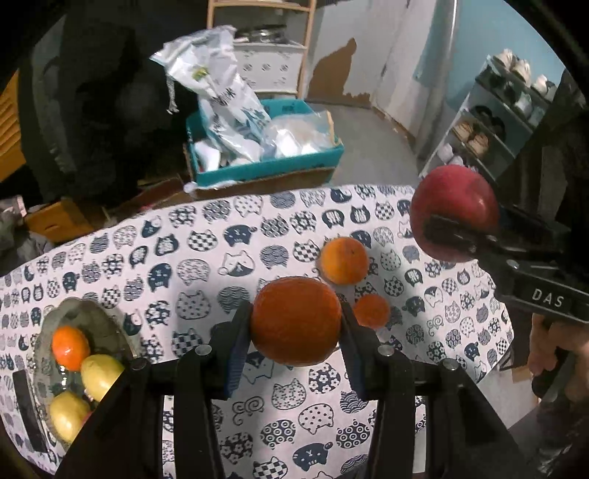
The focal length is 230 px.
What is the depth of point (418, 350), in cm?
27.2
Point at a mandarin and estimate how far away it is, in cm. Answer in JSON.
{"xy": [295, 323], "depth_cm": 9.2}
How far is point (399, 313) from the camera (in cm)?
30.6
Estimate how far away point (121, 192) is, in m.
0.591
